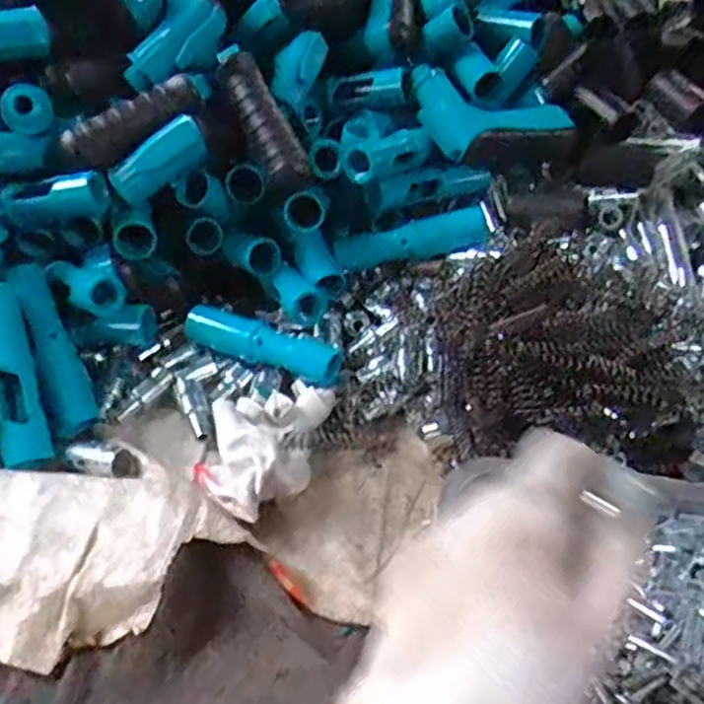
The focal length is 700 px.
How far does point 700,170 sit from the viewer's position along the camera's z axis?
0.612 metres

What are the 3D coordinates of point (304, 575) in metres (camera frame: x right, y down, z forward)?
(-0.029, 0.135, 0.420)

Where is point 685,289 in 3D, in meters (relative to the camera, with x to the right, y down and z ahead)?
(0.264, -0.050, 0.551)

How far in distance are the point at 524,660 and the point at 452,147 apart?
0.407 m

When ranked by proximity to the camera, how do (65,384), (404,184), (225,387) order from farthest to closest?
(404,184), (225,387), (65,384)

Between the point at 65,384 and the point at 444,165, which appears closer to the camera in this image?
the point at 65,384

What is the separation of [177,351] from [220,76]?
0.691 ft

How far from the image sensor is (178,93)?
498 mm

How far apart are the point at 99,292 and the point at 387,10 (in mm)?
330

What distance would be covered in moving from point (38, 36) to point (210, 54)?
11.7cm

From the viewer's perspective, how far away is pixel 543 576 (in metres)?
0.252

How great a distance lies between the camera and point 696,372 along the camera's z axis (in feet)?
1.560

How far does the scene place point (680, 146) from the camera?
61.4 centimetres

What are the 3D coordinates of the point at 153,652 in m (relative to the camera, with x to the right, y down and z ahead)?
(-0.108, 0.163, 0.378)

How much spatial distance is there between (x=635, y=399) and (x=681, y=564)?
10.2cm

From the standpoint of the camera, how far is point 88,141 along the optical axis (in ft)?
1.609

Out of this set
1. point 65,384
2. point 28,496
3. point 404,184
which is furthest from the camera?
point 404,184

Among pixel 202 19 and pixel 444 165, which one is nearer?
pixel 202 19

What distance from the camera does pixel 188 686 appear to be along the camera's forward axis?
0.373 metres

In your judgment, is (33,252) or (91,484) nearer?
(91,484)

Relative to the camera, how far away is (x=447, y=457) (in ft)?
1.484

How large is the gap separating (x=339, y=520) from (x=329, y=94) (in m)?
0.354

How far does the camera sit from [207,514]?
1.352 ft
